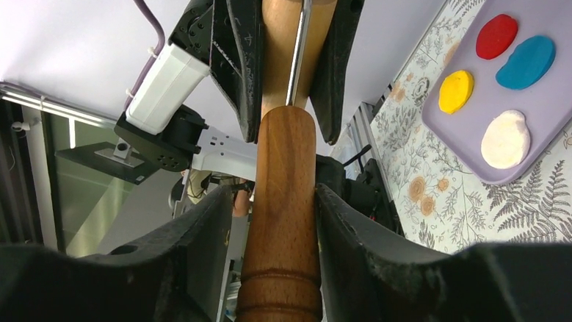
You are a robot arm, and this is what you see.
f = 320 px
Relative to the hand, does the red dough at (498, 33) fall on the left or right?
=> right
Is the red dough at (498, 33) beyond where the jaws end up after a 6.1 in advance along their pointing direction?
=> Yes.
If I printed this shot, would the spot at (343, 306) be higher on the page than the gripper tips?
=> No.
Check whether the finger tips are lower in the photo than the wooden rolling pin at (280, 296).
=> No.
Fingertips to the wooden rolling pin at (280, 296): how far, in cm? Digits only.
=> 5.8
